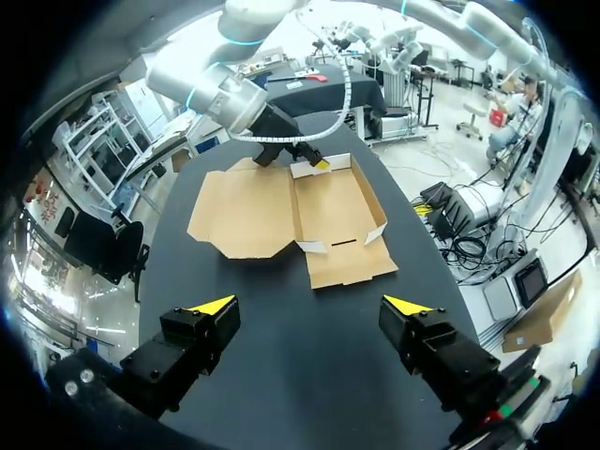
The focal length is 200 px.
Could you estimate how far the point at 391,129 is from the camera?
4.986 feet

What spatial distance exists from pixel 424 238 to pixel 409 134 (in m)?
1.752

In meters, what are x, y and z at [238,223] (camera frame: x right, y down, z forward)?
(-0.123, -0.015, 0.330)

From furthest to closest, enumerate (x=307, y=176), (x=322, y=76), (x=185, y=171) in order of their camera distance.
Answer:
(x=322, y=76)
(x=185, y=171)
(x=307, y=176)

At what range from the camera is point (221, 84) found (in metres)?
0.222

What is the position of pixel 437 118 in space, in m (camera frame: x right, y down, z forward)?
(1.719, -1.521, 1.898)

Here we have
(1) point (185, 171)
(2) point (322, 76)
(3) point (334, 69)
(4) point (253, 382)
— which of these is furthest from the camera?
(3) point (334, 69)

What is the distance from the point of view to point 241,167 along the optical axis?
395mm

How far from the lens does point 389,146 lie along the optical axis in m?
1.651

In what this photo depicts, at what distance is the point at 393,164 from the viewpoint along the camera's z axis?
1.506m

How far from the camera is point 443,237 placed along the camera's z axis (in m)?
0.960

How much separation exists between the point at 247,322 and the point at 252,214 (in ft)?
0.626

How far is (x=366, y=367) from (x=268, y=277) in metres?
0.222

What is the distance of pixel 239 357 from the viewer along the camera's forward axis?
0.266m

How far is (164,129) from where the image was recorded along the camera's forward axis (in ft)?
4.105

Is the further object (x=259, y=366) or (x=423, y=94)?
(x=423, y=94)

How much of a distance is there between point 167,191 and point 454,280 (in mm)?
2896

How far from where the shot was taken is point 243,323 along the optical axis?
30.1cm

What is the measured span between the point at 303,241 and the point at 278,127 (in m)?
0.209

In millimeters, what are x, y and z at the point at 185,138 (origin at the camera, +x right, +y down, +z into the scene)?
(-862, -654, 1062)

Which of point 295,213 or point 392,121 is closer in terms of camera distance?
point 295,213

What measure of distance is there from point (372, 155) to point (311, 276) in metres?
0.358

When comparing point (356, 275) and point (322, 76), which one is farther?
point (322, 76)
